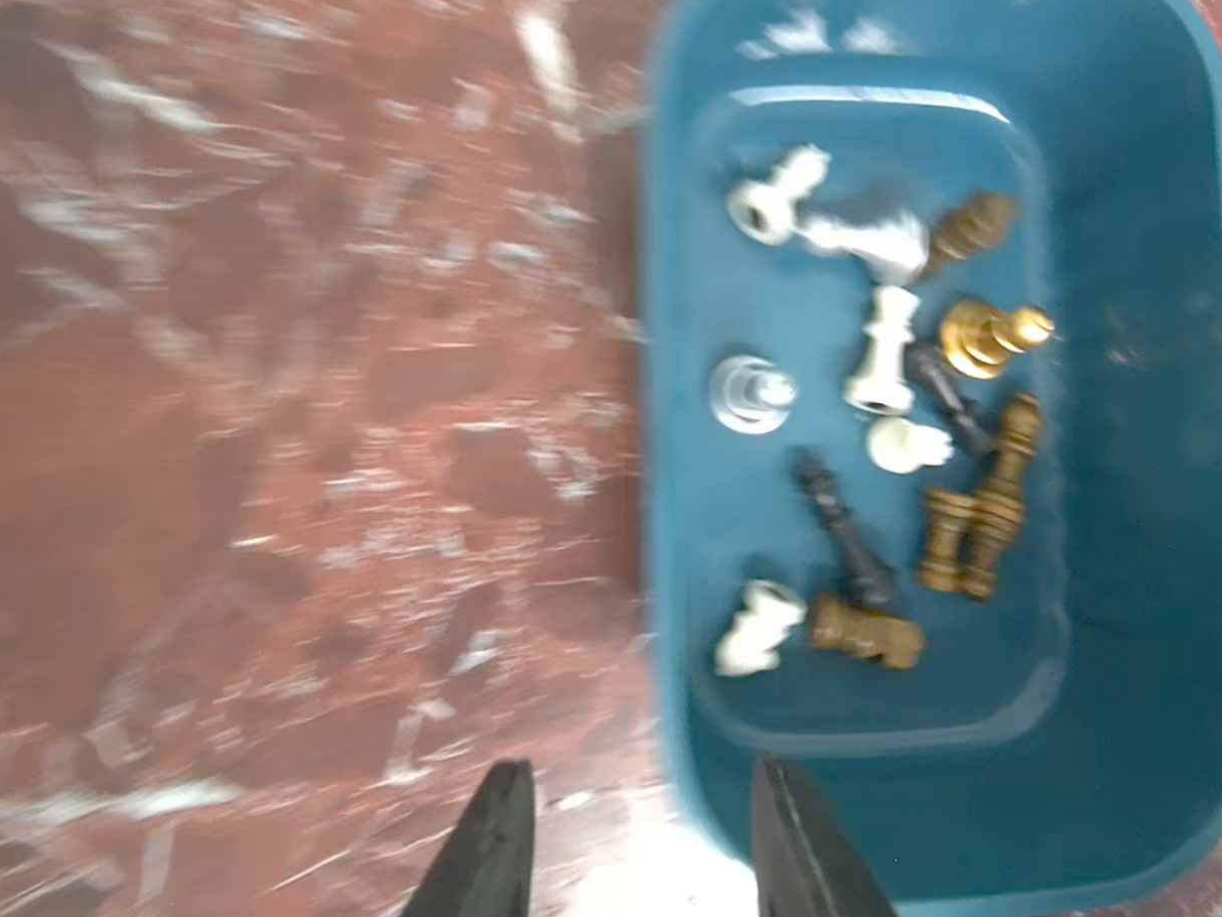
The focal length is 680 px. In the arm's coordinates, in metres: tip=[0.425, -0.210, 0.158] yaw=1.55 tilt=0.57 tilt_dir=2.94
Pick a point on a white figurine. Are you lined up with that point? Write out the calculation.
White figurine: pixel (768, 618)
Spot straight below the gripper: (598, 597)
Error right in the picture ≈ 0.055 m
Error up in the picture ≈ -0.005 m
Picture right, in the arm's axes = (cos(yaw), sin(yaw)) = (cos(1.55), sin(1.55)) = (0.021, 1.000)
Picture up, in the arm's axes = (-sin(yaw), cos(yaw)) = (-1.000, 0.021)
Move = error right × picture right + error up × picture up = 0.055 × (0.021, 1.000) + (-0.005) × (-1.000, 0.021) = (0.006, 0.055) m
Target = tip + move = (0.425, -0.210) + (0.006, 0.055) = (0.431, -0.155) m
Length of the move = √(0.006² + 0.055²) = 0.055 m
Lined up (within 0.02 m)? 0.055 ≥ 0.02, so no
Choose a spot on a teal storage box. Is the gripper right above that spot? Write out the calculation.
Teal storage box: pixel (1037, 773)
Spot straight below the gripper: (598, 597)
Error right in the picture ≈ 0.141 m
Error up in the picture ≈ -0.051 m
Picture right, in the arm's axes = (cos(yaw), sin(yaw)) = (cos(1.55), sin(1.55)) = (0.021, 1.000)
Picture up, in the arm's axes = (-sin(yaw), cos(yaw)) = (-1.000, 0.021)
Move = error right × picture right + error up × picture up = 0.141 × (0.021, 1.000) + (-0.051) × (-1.000, 0.021) = (0.054, 0.140) m
Target = tip + move = (0.425, -0.210) + (0.054, 0.140) = (0.479, -0.070) m
Length of the move = √(0.054² + 0.140²) = 0.150 m
Lined up (within 0.02 m)? 0.150 ≥ 0.02, so no
